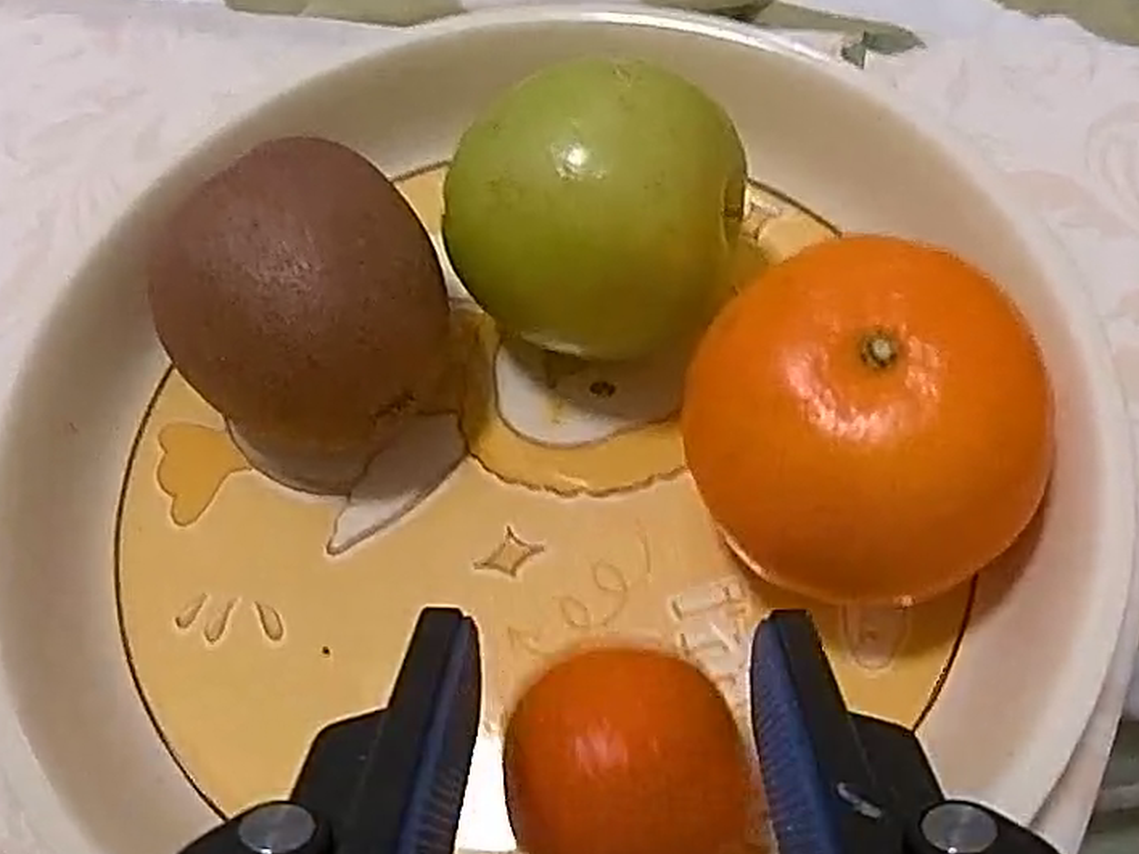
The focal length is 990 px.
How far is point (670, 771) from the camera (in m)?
0.113
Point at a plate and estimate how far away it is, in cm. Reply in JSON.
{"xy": [182, 613], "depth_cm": 16.6}
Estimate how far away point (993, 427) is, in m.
0.129
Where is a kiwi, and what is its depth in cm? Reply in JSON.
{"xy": [298, 287], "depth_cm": 16.0}
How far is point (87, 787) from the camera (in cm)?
13.0
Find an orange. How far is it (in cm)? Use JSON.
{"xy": [869, 394], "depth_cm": 13.2}
